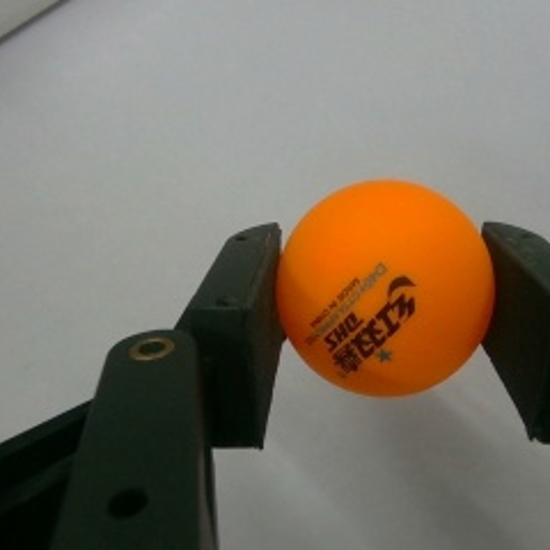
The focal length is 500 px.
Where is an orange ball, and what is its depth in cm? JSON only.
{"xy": [383, 285], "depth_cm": 7.9}
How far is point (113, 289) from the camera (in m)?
0.183
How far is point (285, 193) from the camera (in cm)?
19.3
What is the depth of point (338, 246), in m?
0.082
